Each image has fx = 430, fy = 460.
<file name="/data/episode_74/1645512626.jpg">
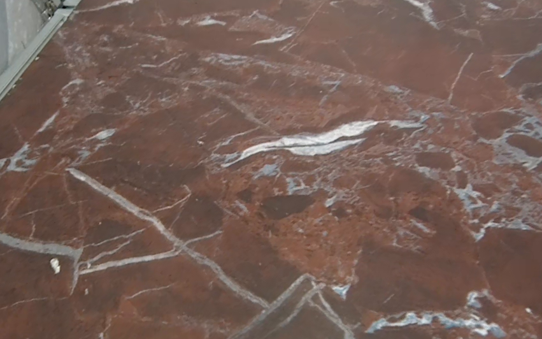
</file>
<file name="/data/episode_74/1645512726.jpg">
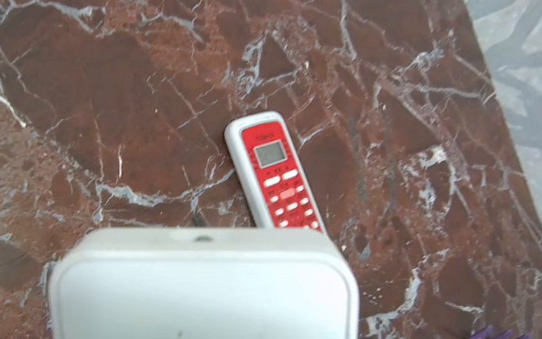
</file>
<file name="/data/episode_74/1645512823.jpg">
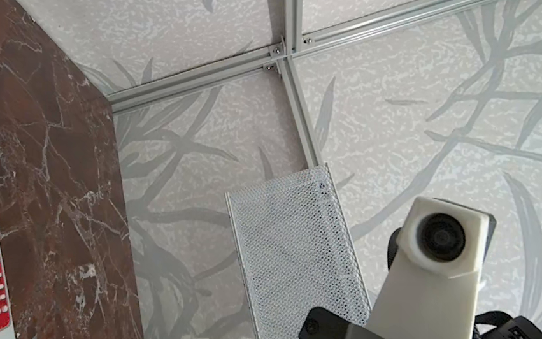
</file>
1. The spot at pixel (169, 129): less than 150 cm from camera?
Yes.
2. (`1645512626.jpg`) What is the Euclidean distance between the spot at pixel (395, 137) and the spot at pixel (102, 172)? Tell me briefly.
About 17.5 cm.
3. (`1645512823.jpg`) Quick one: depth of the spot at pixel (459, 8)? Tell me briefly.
89.7 cm from the camera.
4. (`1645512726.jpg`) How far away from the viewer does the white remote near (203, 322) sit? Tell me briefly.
Roughly 7.3 cm.
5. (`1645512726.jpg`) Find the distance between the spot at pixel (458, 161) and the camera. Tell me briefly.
Looks like 51.7 cm.
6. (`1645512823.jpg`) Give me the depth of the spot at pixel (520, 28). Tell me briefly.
About 88.8 cm.
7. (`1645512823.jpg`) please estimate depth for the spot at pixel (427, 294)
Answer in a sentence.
It's roughly 22.3 cm from the lens.
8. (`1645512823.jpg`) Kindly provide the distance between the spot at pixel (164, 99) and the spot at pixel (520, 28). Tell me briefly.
Best guess: 70.3 cm.
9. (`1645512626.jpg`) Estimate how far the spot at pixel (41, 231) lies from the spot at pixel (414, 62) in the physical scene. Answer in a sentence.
That's roughly 26.4 cm.
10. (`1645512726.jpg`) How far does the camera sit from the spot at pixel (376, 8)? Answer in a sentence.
The depth is 50.3 cm.
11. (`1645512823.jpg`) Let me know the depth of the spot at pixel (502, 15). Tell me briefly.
89.7 cm from the camera.
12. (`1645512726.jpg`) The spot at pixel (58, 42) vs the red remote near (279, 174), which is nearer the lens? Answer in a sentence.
The nearer one is the spot at pixel (58, 42).
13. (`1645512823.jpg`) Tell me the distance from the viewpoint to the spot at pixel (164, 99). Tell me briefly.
Roughly 88.8 cm.
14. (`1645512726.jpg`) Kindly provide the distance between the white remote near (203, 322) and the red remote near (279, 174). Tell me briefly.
Just about 25.4 cm.
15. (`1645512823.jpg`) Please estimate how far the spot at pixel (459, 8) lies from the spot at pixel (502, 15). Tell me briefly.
Roughly 8.0 cm.
